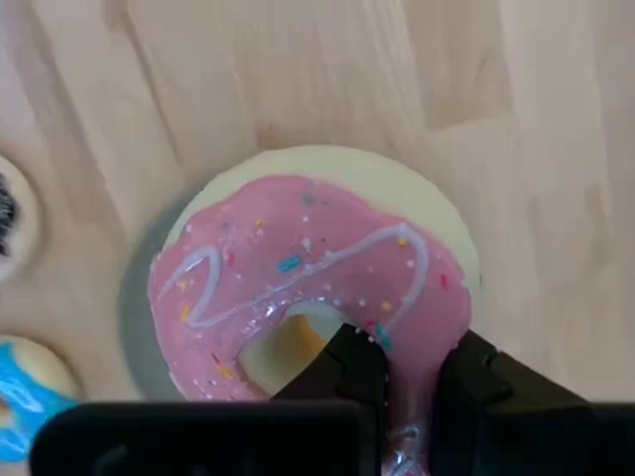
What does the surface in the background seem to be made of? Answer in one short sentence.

It seems to be made of light-coloured wood.

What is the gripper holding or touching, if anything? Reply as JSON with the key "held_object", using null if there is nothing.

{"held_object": "pink-iced donut"}

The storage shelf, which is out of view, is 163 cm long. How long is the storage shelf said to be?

163 cm

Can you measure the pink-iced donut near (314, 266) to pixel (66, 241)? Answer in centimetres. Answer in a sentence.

Between the pink-iced donut near (314, 266) and pixel (66, 241), the distance is 23.5 cm.

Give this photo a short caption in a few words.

Gripper grasping a pink-iced donut

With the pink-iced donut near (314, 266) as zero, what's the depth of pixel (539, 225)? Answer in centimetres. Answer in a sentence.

The extra depth of pixel (539, 225) over the pink-iced donut near (314, 266) is 15.1 cm.

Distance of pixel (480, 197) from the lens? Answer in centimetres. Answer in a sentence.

From the look of it, pixel (480, 197) is 24.1 cm from the camera.

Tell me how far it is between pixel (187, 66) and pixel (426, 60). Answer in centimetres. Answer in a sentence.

distance from pixel (187, 66) to pixel (426, 60) is roughly 13.0 cm

